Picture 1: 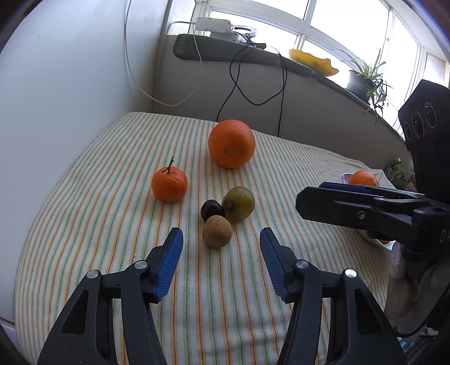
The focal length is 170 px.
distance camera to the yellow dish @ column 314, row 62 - 38.4 cm.
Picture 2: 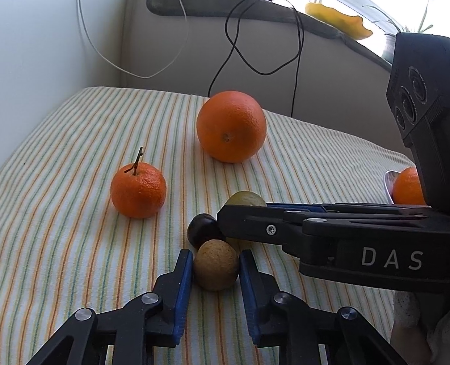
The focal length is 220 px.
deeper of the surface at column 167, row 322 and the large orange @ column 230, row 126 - The large orange @ column 230, row 126.
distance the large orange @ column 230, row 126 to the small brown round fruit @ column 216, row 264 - 10.8 cm.
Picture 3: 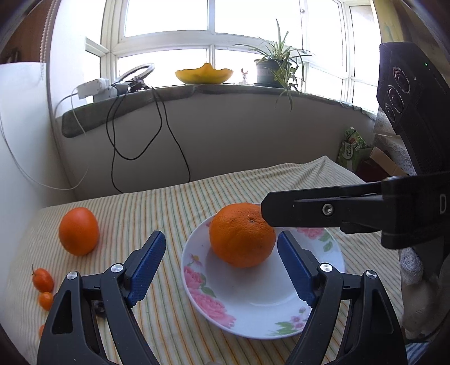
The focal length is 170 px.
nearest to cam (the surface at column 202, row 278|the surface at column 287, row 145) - The surface at column 202, row 278.
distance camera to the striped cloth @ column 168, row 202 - 29.0 cm.
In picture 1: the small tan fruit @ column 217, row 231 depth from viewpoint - 13.6 cm.
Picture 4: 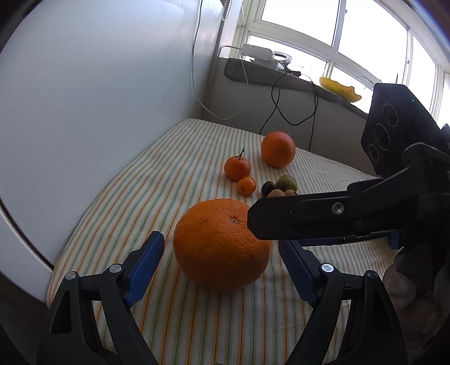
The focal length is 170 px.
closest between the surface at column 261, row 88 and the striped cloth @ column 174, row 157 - The striped cloth @ column 174, row 157.
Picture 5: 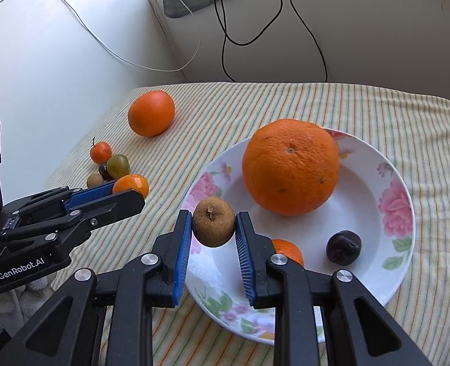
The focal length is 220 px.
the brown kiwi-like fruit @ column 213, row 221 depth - 11.1 cm.
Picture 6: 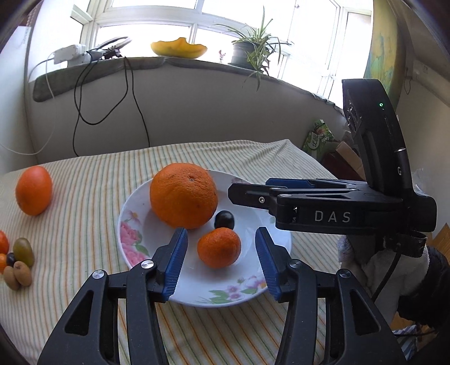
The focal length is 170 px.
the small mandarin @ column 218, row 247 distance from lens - 13.4 cm.
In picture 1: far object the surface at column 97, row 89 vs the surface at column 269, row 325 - The surface at column 97, row 89.
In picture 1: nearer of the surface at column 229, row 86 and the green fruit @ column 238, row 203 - The green fruit @ column 238, row 203.
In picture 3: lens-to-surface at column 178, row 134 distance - 47.0 cm.
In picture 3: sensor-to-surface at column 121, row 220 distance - 24.5 cm.
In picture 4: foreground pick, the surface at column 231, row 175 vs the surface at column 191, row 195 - The surface at column 191, row 195.
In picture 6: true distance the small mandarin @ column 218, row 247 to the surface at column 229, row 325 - 7.3 cm.
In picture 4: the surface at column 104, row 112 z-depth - 14.4 cm.
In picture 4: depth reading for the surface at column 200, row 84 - 44.9 cm.
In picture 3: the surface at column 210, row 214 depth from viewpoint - 26.9 cm.
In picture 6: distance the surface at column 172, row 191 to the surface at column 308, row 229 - 11.5 cm.
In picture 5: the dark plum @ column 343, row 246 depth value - 12.3 cm.
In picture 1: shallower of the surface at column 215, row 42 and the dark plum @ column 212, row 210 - The dark plum @ column 212, row 210.
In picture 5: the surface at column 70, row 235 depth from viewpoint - 9.2 cm.
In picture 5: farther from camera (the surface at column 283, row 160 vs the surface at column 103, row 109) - The surface at column 103, row 109.
